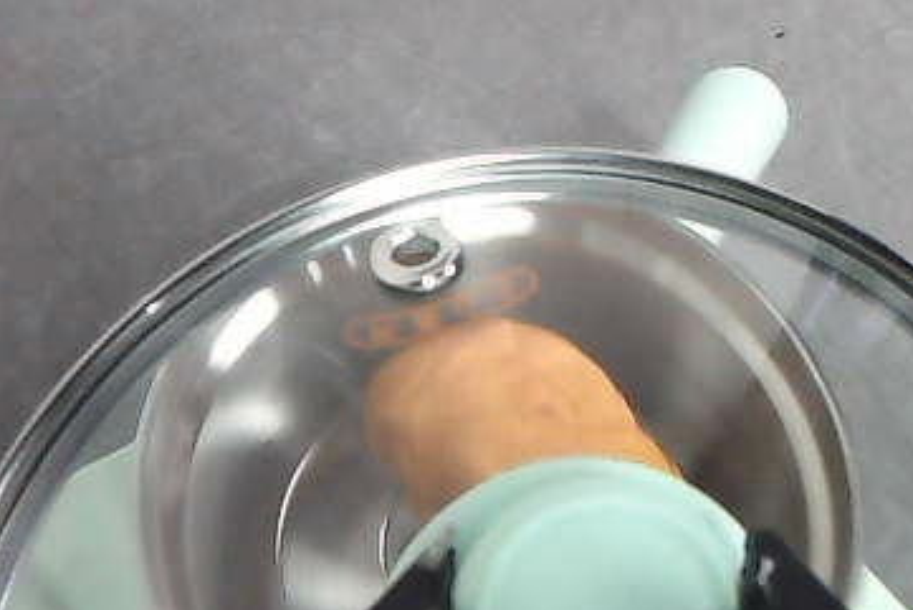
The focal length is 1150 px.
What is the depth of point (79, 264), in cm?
41.3
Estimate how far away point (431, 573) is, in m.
0.112
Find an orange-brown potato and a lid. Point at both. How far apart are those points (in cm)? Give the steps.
Orange-brown potato: at (489, 396), depth ≈ 17.7 cm
Lid: at (421, 332), depth ≈ 18.2 cm
Offset in the image plane ≈ 1.5 cm
Depth offset = 18.2 − 17.7 = 0.5 cm
Total distance = √(offset in the image plane² + depth offset²) = √(1.5² + 0.5²) = 1.6 cm
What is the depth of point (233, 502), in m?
0.168
